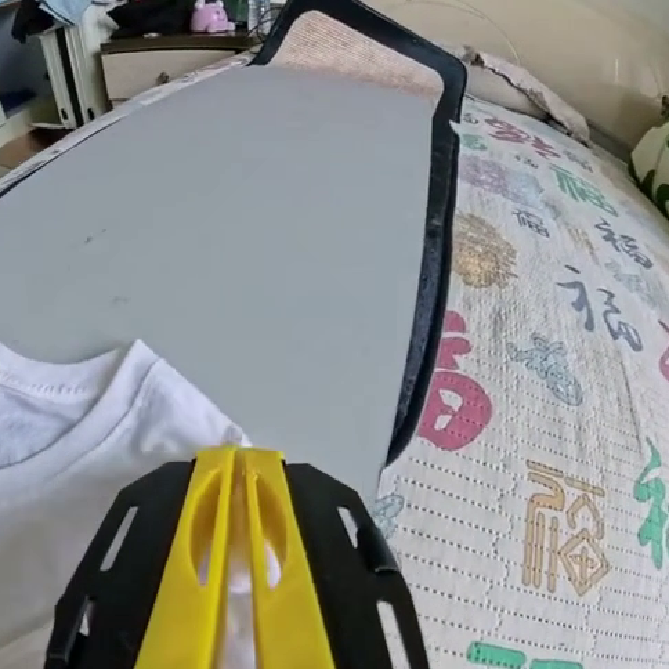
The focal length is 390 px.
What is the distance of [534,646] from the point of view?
172 mm

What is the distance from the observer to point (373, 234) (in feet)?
1.30

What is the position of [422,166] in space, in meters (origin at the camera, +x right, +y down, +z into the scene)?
(0.133, -0.248, 0.567)

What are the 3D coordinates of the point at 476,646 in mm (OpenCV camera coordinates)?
(92, 163, 167)

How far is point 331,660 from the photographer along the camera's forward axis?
0.05 m

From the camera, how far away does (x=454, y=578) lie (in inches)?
7.59

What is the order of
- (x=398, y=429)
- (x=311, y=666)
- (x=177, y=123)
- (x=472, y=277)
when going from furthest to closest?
(x=177, y=123), (x=472, y=277), (x=398, y=429), (x=311, y=666)

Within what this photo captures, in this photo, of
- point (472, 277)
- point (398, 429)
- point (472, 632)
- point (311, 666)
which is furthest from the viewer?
point (472, 277)

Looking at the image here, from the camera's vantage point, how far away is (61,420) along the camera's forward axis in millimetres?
194

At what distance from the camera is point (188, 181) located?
0.42m

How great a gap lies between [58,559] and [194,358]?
15.1 centimetres

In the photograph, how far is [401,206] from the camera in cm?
45.2

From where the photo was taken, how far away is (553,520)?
232 millimetres

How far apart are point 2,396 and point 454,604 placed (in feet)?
1.04

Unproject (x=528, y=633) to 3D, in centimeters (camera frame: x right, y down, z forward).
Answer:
(13.1, 16.3, 17.7)

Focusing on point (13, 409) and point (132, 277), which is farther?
point (132, 277)

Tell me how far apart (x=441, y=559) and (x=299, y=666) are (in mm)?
182

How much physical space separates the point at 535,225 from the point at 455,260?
231 millimetres

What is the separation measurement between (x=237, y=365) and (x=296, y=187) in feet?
0.87

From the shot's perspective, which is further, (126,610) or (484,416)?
(484,416)

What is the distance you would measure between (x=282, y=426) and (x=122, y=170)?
40.8cm

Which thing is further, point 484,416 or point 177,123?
point 177,123

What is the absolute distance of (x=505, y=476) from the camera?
0.25m
